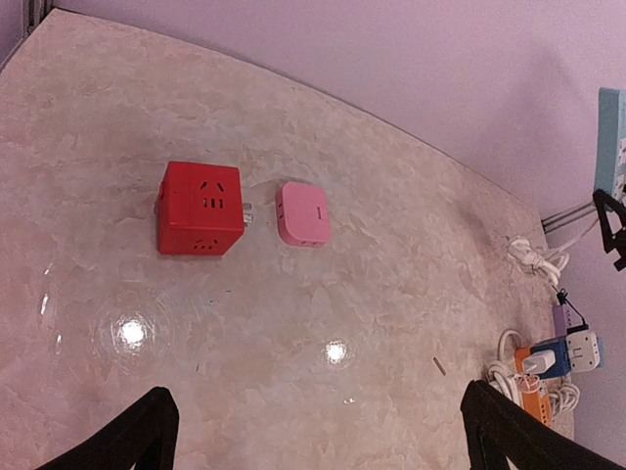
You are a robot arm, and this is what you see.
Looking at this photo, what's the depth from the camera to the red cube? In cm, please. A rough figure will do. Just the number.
25
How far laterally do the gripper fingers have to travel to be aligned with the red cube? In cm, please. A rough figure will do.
left by 8
